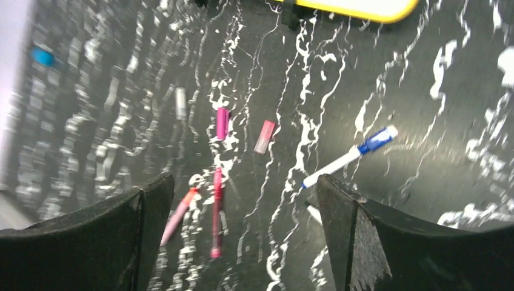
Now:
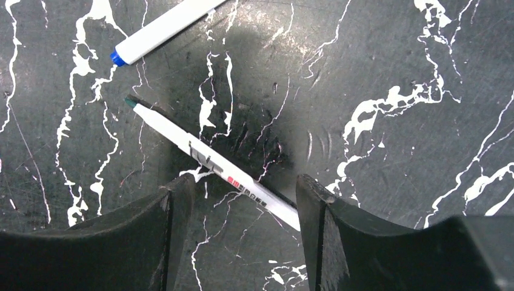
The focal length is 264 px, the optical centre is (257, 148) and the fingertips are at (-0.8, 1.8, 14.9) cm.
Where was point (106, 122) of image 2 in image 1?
[294, 213]
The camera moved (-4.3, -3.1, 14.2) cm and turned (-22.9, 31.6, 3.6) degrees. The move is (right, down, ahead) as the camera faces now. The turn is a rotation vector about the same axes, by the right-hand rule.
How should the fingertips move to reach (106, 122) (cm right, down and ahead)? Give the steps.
In image 1: (294, 213)
Lens distortion: small
Without the rotation = (294, 213) rotated by (22.9, -31.6, -3.6) degrees = (141, 106)
Disparity in x = 141 - 106 = 35 px
Pixels from centre = 141 - 257 = -116 px
Depth = (focal length * move right - pixels from centre * move ahead) / disparity = (264 * (-4.3) - (-116) * 14.2) / 35 = (-1135.2 - (-1647.2)) / 35 = 512 / 35 = 14.6 cm
Right of the camera = (x - centre x) * depth / focal length = (106 - 257) * 14.6 / 264 = -8.4 cm
Down from the camera = (y - centre y) * depth / focal length = (122 - 148) * 14.6 / 264 = -1.4 cm
From the fingertips = (right, down, depth) - fingertips = (-8.4, -1.4, 14.6) - (-0.8, 1.8, 14.9) = (-7.6, -3.2, -0.3) cm
Is that point where the fingertips would close? no
